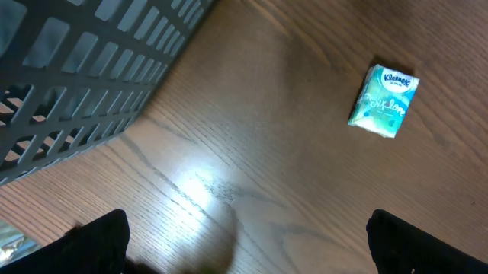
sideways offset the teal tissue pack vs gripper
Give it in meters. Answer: Right by 0.165 meters.
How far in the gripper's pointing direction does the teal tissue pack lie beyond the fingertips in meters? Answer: Approx. 0.207 meters.
